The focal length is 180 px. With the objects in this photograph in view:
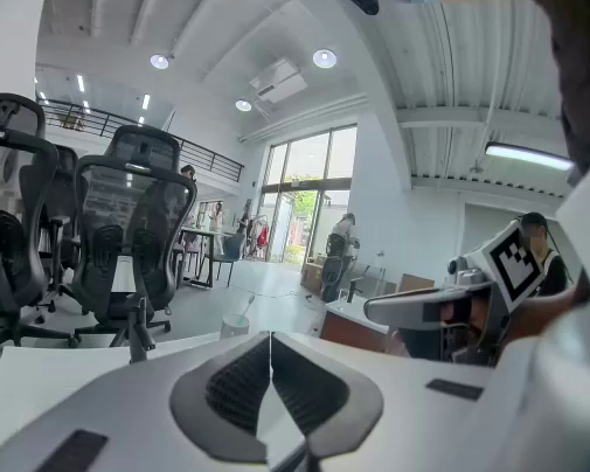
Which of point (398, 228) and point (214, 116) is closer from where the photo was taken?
point (398, 228)

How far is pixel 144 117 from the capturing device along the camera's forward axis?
135.20 inches

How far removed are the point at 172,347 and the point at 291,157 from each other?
19.496 feet

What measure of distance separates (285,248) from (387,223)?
9.366 ft

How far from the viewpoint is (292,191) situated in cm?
528.3

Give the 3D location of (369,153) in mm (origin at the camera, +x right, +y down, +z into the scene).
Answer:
(1723, -1864, 3756)

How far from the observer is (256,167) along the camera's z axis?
19.102 ft

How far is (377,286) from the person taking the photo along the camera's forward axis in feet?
10.111

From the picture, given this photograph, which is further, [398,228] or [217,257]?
[398,228]

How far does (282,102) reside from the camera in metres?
5.037

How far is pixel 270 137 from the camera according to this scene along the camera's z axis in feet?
18.582

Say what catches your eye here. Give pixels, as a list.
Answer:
- seam closed [270,338]

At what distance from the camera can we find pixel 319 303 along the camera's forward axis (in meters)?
2.752

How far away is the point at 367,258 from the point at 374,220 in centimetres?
79.6

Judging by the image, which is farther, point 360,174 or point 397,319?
point 360,174

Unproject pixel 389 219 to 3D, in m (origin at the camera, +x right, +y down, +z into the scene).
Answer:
(1.876, -0.345, 3.352)

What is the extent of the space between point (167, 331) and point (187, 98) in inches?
246.58

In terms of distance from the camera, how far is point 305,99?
4526 mm
